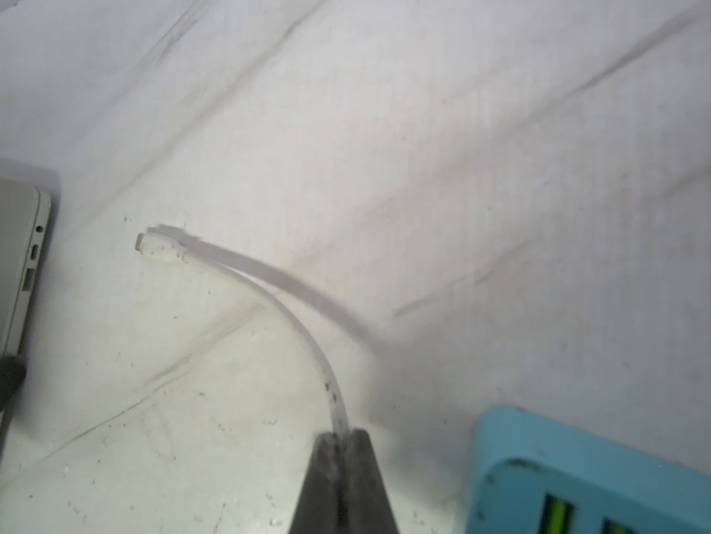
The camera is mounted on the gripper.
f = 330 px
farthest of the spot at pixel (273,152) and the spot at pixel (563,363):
the spot at pixel (273,152)
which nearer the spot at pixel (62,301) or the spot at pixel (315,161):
the spot at pixel (315,161)
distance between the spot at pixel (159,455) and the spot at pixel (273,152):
13.1 cm
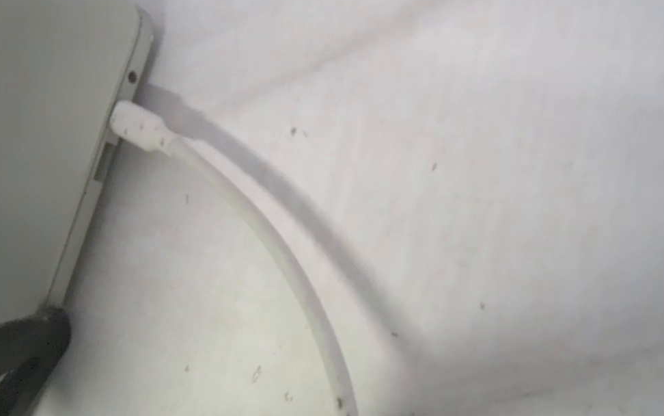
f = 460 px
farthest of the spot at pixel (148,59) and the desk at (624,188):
the spot at pixel (148,59)
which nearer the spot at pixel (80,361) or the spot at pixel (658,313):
the spot at pixel (658,313)
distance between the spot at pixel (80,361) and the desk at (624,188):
16.3 cm
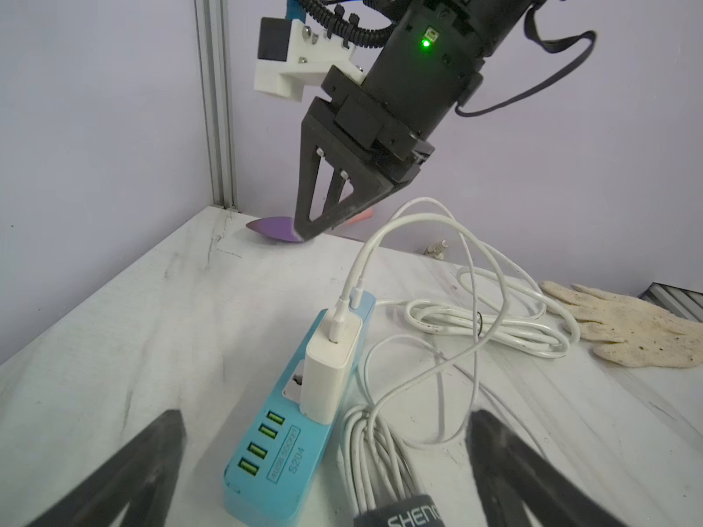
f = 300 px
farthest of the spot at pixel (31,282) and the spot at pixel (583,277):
the spot at pixel (583,277)
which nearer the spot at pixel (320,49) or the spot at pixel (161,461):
the spot at pixel (161,461)
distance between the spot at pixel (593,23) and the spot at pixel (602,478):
45.8 cm
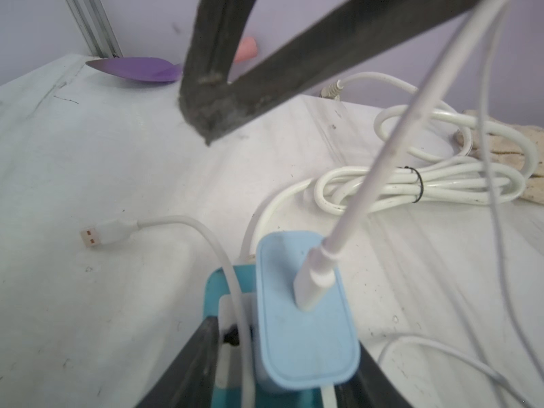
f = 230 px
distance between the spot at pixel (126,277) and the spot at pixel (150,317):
3.1 cm
